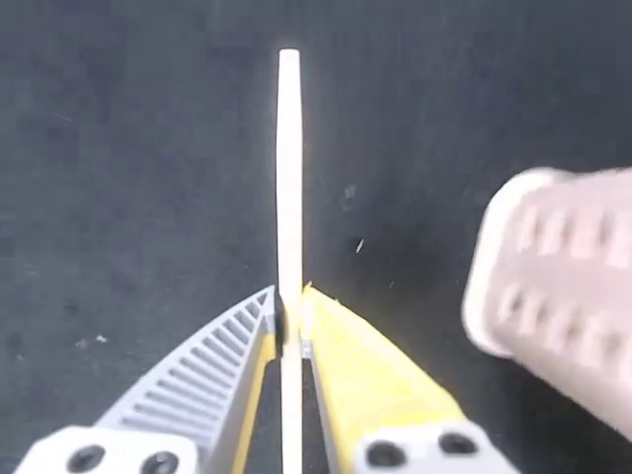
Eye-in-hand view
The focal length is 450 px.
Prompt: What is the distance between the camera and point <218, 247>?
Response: around 18.0 cm

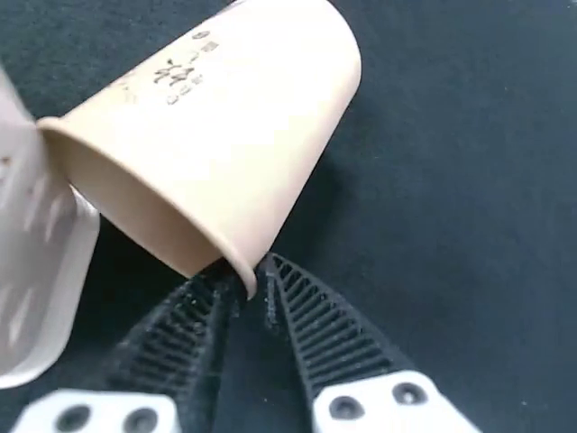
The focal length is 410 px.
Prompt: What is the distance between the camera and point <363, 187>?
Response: around 20.7 cm

